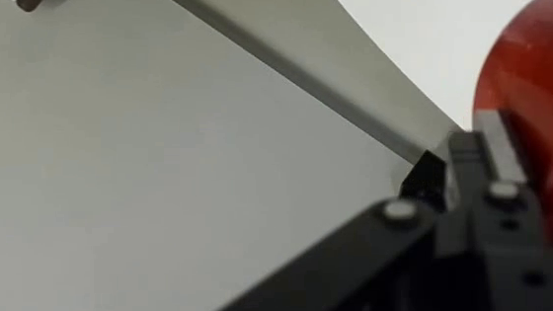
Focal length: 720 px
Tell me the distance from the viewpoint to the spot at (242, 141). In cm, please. The depth is 126.5cm.
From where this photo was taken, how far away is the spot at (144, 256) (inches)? About 48.6in from the camera.
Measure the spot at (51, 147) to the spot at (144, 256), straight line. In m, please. About 0.228m, straight-line.
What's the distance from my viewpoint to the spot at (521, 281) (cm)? Maybe 9.6cm.
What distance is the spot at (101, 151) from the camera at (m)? The spot at (101, 151) sits about 1.235m away.
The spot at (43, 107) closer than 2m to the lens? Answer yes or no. Yes.
